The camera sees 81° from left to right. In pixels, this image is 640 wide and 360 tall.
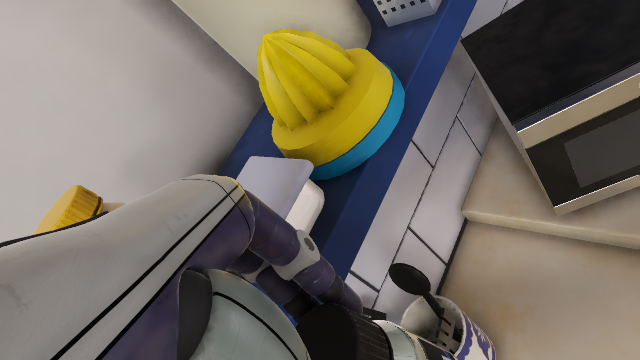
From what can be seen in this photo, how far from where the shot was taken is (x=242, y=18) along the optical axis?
366 millimetres

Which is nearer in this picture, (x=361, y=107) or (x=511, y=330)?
(x=361, y=107)

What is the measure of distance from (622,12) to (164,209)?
2.492 ft

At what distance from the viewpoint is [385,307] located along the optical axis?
75.5 centimetres

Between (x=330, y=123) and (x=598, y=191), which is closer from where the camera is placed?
(x=330, y=123)

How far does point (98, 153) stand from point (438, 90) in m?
0.658

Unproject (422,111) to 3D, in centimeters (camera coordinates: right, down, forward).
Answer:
(9.9, -6.6, 36.4)

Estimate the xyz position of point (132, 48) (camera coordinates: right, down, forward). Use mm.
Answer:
(-211, -148, 425)

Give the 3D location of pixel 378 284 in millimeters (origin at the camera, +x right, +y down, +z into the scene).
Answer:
(114, 203, 734)

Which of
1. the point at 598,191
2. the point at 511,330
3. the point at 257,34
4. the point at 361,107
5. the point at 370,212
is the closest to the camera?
the point at 361,107

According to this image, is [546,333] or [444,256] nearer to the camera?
[546,333]

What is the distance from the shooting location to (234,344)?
0.250ft

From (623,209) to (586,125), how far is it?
233mm

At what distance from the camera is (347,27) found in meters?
0.406

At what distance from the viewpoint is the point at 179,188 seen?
107 mm

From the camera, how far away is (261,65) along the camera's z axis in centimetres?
31.6

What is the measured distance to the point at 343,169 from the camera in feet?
1.072

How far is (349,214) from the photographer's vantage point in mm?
310

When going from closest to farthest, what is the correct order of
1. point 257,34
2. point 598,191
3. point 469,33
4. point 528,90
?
point 257,34 < point 528,90 < point 598,191 < point 469,33

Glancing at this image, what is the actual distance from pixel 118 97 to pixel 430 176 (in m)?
0.621

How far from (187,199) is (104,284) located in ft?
0.130

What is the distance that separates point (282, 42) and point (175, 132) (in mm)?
226

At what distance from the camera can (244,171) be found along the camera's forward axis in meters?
0.351
